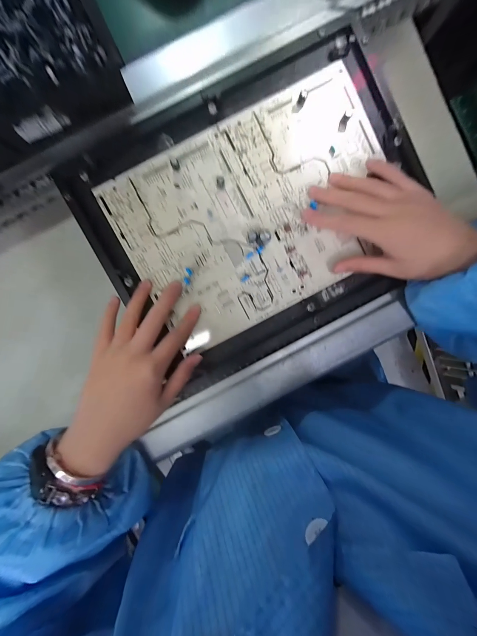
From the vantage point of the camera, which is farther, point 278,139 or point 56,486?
point 278,139

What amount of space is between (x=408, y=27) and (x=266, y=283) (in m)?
0.425

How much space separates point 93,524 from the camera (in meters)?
0.197

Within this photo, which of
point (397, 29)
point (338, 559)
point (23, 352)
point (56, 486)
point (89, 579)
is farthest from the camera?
point (23, 352)

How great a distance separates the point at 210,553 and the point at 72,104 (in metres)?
0.400

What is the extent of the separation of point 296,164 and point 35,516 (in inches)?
15.10

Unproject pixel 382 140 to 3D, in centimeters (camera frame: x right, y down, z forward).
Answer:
(15.0, -18.5, 25.0)

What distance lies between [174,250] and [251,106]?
16.7cm

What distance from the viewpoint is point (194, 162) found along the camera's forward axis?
24.8 cm

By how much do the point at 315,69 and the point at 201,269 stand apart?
23.7cm

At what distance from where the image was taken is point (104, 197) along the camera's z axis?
0.807ft

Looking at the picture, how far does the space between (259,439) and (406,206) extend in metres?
0.267

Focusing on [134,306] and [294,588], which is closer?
[294,588]

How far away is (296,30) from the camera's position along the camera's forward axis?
0.235 m

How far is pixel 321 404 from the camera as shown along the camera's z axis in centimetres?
29.8

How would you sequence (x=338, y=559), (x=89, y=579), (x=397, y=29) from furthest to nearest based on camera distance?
(x=397, y=29), (x=89, y=579), (x=338, y=559)

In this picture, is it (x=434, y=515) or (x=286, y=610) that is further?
(x=434, y=515)

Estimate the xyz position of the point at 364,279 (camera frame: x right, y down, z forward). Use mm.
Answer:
(136, -41, 259)

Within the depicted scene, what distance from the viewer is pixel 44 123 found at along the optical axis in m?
0.190

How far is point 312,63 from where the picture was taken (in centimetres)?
24.5

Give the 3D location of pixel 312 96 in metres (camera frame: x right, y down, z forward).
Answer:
(0.076, -0.228, 0.248)

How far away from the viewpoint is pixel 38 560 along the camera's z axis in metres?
0.169

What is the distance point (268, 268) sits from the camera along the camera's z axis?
0.257 m
